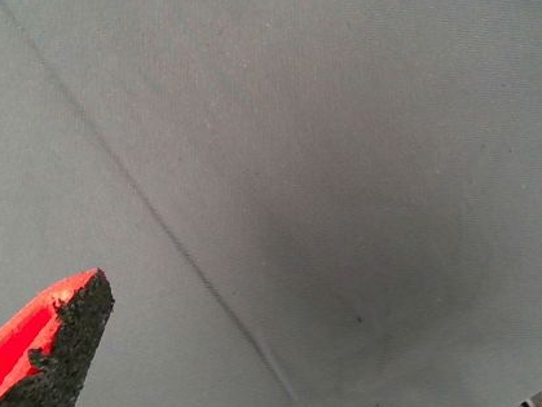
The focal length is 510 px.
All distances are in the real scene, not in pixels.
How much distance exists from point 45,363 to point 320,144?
16.2 cm

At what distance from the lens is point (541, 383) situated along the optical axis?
0.791 ft

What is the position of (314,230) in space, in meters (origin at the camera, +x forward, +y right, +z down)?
(0.228, 0.020, 0.012)

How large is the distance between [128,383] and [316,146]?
140 millimetres

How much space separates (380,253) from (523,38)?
11.5 centimetres

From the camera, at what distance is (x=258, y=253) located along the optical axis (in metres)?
0.230

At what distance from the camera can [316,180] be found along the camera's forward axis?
22.4 cm

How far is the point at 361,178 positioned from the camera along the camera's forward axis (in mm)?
223

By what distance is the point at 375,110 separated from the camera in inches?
8.59

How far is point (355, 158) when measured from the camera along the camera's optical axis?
0.728ft

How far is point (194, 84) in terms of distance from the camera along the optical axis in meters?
0.216

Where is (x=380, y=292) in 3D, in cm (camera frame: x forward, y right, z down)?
(23.3, 5.1, 4.1)

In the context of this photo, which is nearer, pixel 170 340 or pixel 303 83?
pixel 303 83

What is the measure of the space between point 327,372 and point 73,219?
136 mm

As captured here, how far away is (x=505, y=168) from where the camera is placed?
0.730 ft

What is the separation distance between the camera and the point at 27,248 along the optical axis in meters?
0.230

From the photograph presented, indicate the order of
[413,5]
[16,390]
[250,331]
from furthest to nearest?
[250,331] > [413,5] > [16,390]

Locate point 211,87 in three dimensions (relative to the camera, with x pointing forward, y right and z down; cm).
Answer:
(21.7, -2.5, -5.0)

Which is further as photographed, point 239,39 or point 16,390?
point 239,39

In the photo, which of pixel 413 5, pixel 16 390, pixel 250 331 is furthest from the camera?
pixel 250 331

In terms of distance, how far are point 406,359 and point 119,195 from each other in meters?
0.153

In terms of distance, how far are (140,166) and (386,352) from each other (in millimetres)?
142
